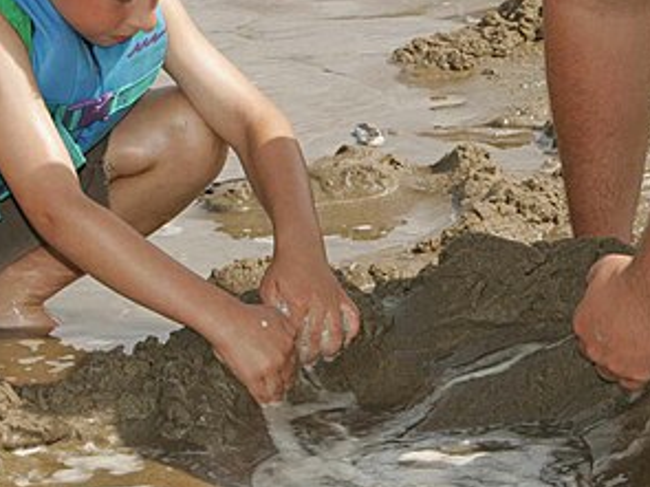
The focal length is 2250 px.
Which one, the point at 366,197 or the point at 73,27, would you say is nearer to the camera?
the point at 73,27

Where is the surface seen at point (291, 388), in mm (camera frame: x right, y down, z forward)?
(-52, 229, 3575)

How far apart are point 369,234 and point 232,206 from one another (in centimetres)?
35

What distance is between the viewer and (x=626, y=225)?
3782 millimetres

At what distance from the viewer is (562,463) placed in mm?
3273

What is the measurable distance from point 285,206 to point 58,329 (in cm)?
53

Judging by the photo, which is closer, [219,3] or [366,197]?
[366,197]

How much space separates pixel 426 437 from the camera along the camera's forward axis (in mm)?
3415

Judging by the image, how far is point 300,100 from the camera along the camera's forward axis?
4771 millimetres

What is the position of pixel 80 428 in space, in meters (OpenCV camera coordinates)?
(-0.36, 0.28, 3.39)

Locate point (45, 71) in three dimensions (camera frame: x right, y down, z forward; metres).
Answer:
(-0.44, -0.27, 3.58)

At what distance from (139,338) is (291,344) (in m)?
0.50

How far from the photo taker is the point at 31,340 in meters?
3.88

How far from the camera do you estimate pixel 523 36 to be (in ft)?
16.5

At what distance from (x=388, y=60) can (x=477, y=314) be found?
1517 mm

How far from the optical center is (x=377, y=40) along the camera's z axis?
5.14 meters

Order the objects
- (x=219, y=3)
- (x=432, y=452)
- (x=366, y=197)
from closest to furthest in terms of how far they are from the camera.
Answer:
(x=432, y=452)
(x=366, y=197)
(x=219, y=3)

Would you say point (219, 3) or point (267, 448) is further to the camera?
point (219, 3)

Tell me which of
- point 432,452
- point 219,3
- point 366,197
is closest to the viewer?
point 432,452

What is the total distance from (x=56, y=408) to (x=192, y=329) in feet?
0.79

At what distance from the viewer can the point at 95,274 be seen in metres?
3.49

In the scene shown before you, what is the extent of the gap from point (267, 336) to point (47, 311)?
70 cm

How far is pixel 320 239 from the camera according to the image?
3.64 meters
